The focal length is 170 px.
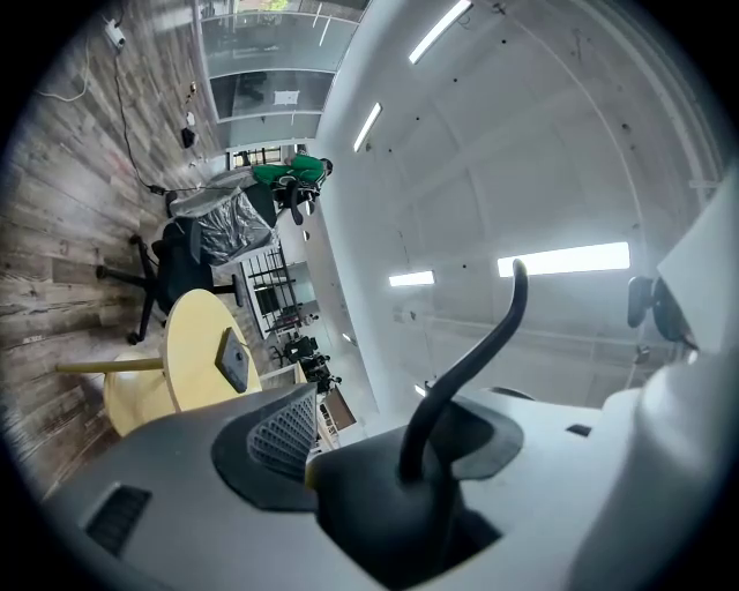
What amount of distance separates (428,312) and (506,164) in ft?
10.816

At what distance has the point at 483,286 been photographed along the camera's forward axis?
2709 millimetres

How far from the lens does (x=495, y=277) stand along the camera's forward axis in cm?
246.2

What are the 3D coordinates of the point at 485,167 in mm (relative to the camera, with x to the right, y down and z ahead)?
(1782, -1994, 2062)

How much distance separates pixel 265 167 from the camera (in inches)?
41.63

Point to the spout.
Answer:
[486,345]

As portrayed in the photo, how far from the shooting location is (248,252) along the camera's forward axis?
1.160 m

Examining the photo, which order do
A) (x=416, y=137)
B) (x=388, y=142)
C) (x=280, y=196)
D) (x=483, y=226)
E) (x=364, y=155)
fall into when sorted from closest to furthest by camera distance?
(x=280, y=196) < (x=483, y=226) < (x=416, y=137) < (x=388, y=142) < (x=364, y=155)

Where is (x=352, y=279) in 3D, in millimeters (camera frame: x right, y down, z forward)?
(-509, -434, 4784)

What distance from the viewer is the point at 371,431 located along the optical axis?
470.4 cm

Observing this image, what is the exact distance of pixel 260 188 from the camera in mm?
886

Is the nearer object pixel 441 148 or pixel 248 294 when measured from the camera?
pixel 441 148

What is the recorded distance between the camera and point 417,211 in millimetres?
3586

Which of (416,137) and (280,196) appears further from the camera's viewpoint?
(416,137)

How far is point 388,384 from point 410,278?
4062 mm

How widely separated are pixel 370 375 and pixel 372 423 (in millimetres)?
1724

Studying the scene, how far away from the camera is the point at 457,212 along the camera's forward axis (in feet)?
9.084

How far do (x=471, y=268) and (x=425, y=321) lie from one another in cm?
178.3
